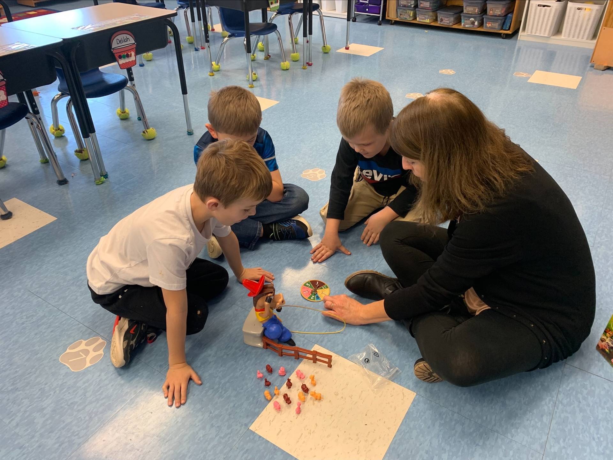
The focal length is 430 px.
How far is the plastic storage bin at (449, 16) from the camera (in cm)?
406.6
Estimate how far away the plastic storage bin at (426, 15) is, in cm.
416.8
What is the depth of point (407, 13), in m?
4.25
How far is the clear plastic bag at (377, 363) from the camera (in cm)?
108.9
